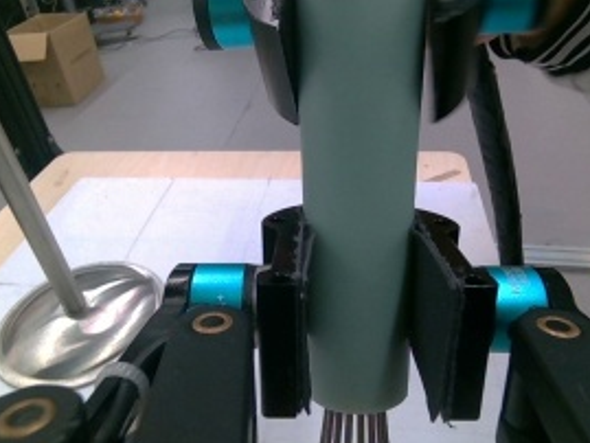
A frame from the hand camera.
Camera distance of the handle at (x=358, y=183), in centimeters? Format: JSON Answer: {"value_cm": 8.5}
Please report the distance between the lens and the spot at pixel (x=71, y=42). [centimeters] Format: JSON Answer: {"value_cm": 235.5}
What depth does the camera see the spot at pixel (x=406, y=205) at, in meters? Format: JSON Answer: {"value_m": 0.090}
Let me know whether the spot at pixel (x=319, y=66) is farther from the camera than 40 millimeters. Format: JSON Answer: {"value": true}
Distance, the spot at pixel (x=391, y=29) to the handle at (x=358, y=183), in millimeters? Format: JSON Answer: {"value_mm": 26}
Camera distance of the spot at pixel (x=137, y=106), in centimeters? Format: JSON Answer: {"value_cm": 227.5}
